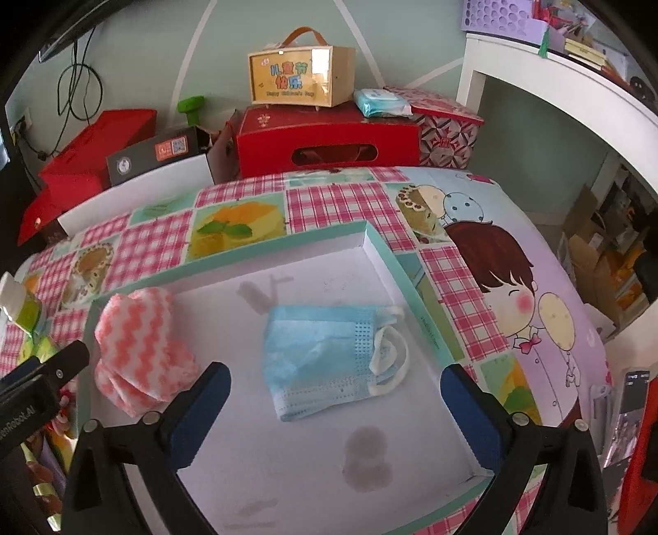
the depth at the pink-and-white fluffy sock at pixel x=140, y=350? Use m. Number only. 0.120
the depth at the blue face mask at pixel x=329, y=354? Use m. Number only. 0.152
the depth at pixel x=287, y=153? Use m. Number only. 0.373
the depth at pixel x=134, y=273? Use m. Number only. 0.224
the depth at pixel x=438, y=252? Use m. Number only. 0.242
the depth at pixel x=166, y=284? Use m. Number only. 0.192
